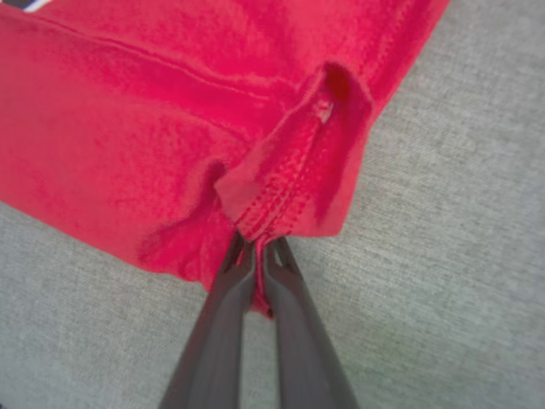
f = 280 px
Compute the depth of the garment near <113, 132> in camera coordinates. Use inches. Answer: about 3.9 in
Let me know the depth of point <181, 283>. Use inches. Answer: about 4.2 in
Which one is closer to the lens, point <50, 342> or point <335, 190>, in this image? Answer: point <335, 190>
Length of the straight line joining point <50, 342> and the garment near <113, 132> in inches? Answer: about 4.0 in
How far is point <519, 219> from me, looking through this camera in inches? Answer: about 3.7 in
